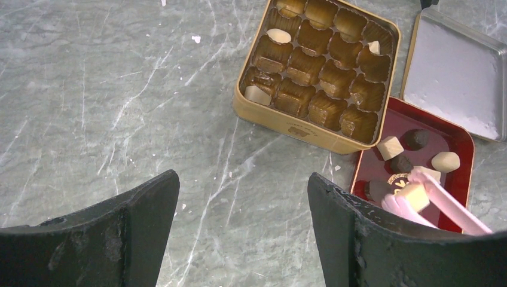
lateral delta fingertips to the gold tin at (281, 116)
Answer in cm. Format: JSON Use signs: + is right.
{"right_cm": 3.8}
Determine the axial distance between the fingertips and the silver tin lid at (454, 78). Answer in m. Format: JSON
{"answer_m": 0.269}
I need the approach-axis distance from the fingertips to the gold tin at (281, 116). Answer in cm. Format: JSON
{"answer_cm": 13.4}
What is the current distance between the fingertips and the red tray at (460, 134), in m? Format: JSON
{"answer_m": 0.391}
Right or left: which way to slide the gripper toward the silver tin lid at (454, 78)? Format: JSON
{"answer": "right"}
